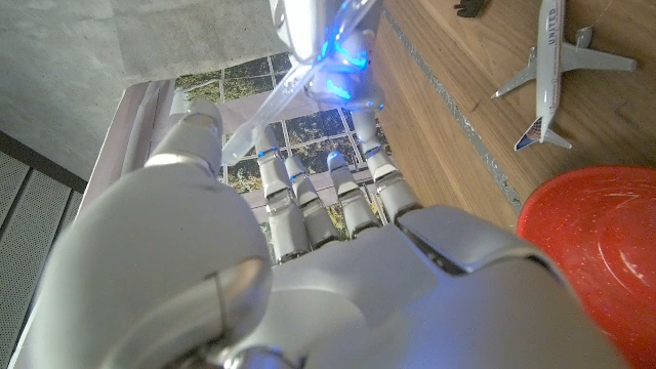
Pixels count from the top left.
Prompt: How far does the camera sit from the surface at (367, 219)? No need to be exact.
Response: The photo places the surface at (367, 219) at a depth of 12 cm.

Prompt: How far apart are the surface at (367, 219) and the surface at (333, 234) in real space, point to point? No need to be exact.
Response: As the crow flies, the surface at (367, 219) to the surface at (333, 234) is 2 cm.

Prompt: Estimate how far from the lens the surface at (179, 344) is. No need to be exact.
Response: The depth of the surface at (179, 344) is 4 cm.

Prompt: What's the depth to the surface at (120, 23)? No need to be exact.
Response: From the viewpoint of this photo, the surface at (120, 23) is 80 cm away.

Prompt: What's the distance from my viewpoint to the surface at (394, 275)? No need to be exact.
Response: In this image, the depth of the surface at (394, 275) is roughly 6 cm.

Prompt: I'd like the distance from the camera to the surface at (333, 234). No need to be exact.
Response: The surface at (333, 234) is at a depth of 12 cm.

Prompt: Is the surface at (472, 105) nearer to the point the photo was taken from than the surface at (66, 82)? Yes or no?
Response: yes

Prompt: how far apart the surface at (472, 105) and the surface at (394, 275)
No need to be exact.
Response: The Euclidean distance from the surface at (472, 105) to the surface at (394, 275) measures 39 cm.

